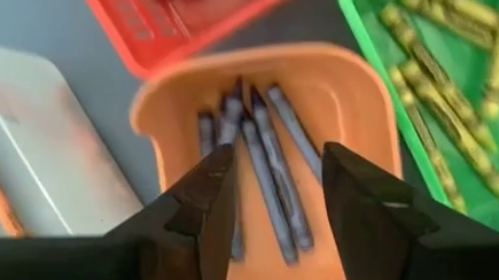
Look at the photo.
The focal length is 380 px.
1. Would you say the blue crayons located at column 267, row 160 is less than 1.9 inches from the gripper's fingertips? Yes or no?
No
